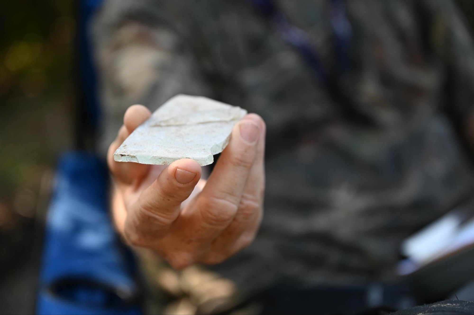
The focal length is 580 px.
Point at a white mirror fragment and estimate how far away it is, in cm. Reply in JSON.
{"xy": [182, 132], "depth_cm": 28.5}
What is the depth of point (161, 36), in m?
0.42
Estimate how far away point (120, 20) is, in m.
0.43
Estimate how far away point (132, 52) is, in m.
0.41
